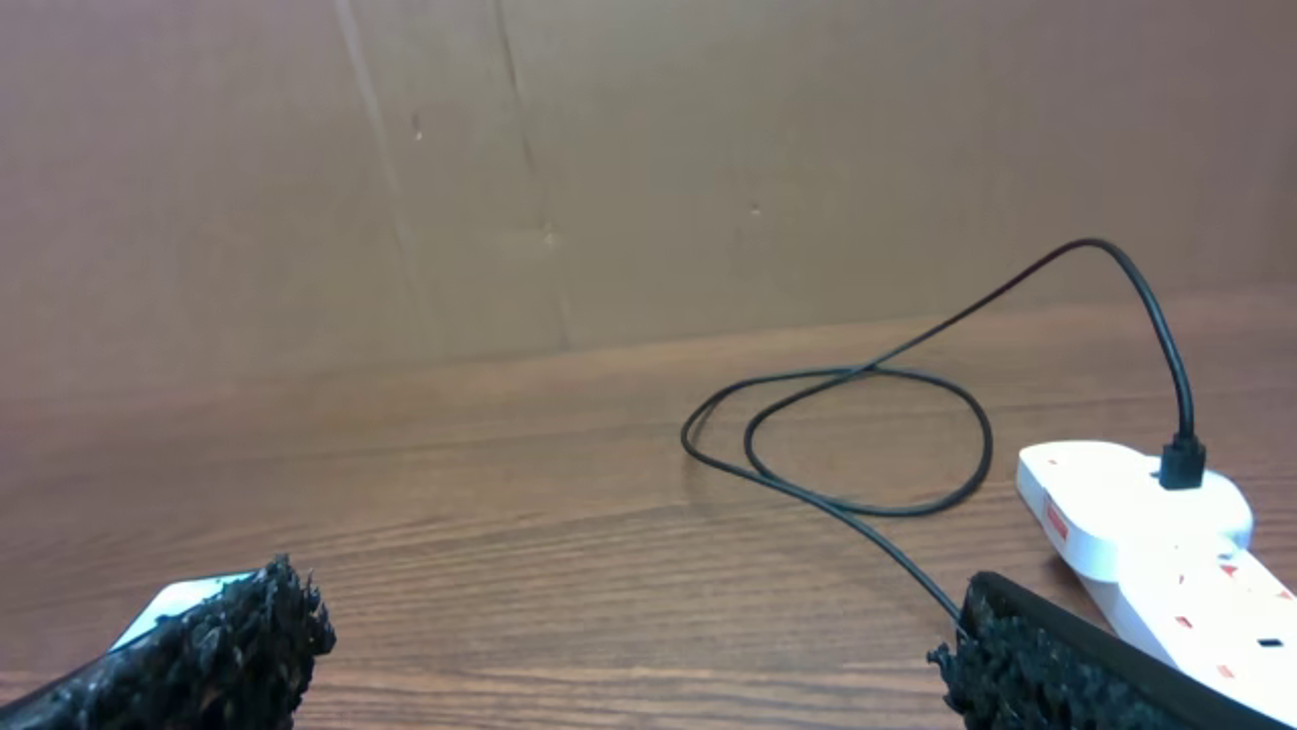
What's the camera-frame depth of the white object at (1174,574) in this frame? 26.5cm.
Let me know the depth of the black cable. 27.8cm.
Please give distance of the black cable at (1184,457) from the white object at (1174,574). 5.0cm.
